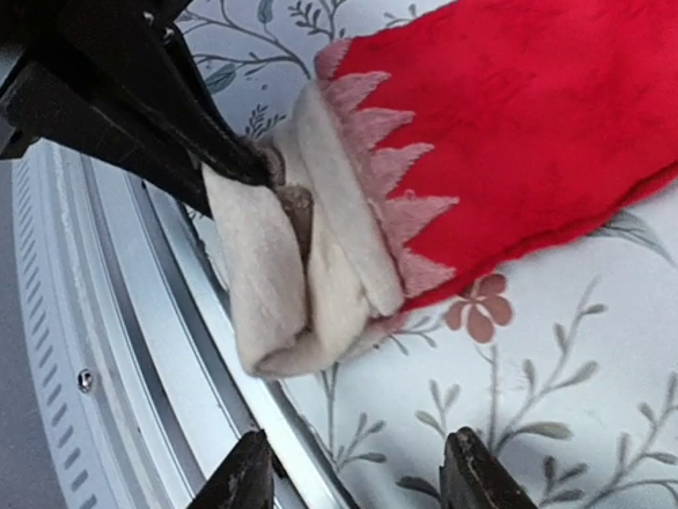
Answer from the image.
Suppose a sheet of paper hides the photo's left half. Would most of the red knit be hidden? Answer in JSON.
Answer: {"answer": "no"}
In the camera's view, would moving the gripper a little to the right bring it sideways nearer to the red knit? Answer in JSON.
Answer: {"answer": "yes"}
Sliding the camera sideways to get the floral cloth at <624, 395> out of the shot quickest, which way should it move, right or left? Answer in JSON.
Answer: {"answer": "left"}
